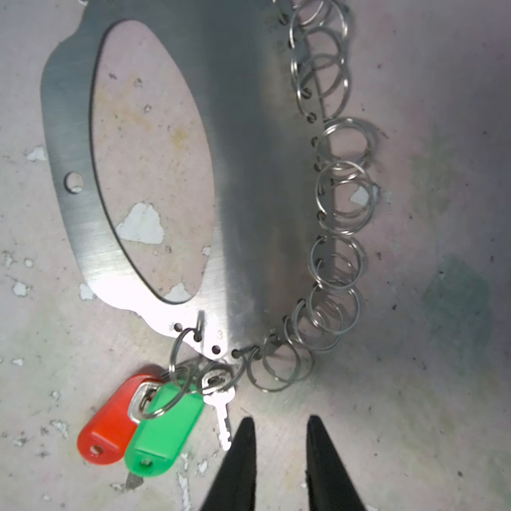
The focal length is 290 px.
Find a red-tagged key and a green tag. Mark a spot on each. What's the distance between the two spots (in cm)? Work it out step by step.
Red-tagged key: at (104, 439), depth ≈ 12.9 cm
Green tag: at (161, 435), depth ≈ 12.4 cm
Offset across the image ≈ 2.8 cm
Depth offset = 12.9 - 12.4 = 0.5 cm
Total distance = √(offset across the image² + depth offset²) = √(2.8² + 0.5²) = 2.8 cm
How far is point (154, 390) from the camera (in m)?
0.13
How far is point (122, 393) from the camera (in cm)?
13.0
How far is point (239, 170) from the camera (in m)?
0.13
